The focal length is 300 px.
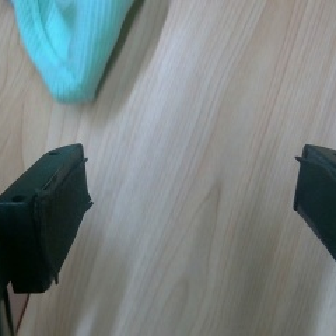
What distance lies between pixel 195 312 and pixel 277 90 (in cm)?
11.7

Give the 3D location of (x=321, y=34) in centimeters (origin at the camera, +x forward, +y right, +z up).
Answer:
(15.2, 7.7, 6.7)

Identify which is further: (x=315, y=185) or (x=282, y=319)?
(x=282, y=319)

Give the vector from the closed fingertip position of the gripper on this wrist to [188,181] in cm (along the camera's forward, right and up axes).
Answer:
(4.5, 0.0, -0.5)

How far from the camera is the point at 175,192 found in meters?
0.157

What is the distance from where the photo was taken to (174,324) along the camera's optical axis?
0.146 metres

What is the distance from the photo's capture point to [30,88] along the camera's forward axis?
7.78 inches

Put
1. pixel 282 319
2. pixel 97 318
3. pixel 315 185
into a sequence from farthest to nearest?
pixel 97 318 > pixel 282 319 > pixel 315 185

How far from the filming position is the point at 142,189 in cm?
16.3

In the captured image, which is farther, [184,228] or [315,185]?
[184,228]

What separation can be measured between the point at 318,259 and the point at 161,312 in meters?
0.078

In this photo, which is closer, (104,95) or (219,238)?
(219,238)

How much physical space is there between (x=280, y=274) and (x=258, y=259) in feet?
0.038

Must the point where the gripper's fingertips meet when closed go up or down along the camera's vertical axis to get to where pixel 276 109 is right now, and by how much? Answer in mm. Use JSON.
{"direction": "up", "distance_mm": 31}

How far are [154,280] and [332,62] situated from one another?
13.9cm

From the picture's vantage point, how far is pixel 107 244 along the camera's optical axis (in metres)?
0.162

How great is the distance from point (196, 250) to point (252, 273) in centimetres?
2.8

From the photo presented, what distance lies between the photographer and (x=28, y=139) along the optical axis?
0.624 feet

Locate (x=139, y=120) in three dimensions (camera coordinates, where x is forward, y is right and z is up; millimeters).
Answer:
(171, -16, 26)

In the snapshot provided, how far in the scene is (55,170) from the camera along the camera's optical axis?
8.7 centimetres

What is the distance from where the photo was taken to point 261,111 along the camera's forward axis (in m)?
0.153

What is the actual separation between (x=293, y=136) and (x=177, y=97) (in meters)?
0.064

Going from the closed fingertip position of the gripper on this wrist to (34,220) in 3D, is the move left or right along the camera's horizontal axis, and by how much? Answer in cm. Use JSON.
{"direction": "left", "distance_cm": 4.2}

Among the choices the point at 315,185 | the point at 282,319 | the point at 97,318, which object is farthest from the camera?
the point at 97,318

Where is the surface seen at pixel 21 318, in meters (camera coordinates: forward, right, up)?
(0.168, -0.081, -0.084)

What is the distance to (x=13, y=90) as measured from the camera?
0.661 ft

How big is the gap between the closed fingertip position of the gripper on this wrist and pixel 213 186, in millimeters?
43
